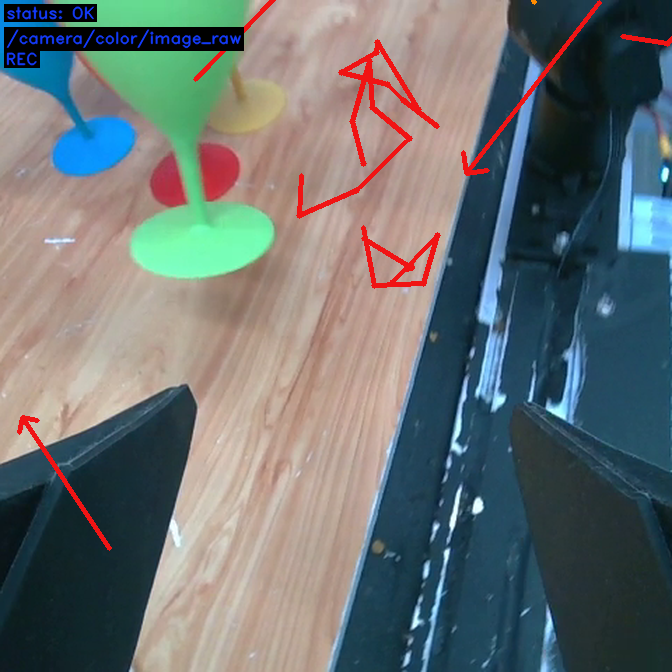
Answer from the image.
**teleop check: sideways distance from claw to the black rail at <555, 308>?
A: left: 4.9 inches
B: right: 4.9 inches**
B

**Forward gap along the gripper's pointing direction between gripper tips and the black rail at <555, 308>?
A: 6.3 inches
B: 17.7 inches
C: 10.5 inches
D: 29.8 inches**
A

